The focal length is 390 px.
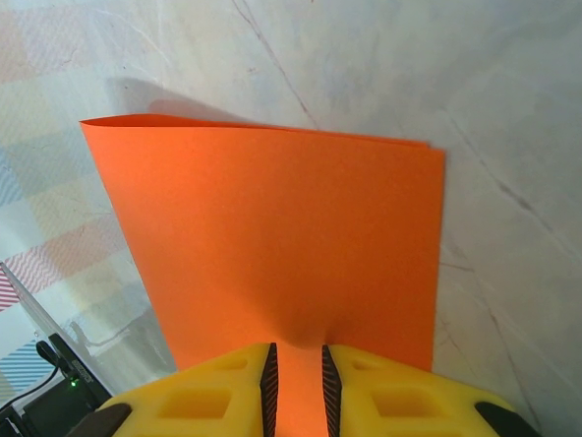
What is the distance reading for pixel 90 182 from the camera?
15.4 cm

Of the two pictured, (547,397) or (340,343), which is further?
(340,343)

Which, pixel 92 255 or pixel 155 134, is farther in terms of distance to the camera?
pixel 92 255

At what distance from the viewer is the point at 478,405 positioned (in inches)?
2.38

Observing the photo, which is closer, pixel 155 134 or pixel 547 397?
pixel 547 397

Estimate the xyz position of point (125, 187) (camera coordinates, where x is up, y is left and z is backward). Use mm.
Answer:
(9, 48, -111)

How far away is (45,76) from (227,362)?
0.124m

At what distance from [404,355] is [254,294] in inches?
1.57

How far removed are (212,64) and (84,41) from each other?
0.056 m

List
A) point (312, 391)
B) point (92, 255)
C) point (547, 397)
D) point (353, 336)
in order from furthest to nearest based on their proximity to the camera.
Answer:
point (92, 255), point (312, 391), point (353, 336), point (547, 397)

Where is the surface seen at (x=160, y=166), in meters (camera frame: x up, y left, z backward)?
(0.013, 0.032, -0.095)

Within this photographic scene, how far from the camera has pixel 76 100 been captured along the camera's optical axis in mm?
129

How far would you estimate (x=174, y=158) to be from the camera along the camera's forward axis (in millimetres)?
90

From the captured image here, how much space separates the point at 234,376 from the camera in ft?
0.236

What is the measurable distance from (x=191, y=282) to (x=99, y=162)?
0.044 m

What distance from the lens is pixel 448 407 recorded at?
0.061m

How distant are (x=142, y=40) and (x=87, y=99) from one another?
4.5cm

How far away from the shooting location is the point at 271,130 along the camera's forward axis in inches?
2.75

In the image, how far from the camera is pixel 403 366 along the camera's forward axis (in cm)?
7.5

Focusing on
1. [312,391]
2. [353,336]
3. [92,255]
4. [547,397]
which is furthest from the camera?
[92,255]

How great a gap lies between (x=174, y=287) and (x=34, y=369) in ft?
2.601

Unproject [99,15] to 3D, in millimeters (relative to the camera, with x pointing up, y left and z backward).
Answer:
(50, 47, -95)

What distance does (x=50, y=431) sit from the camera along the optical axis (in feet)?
1.371
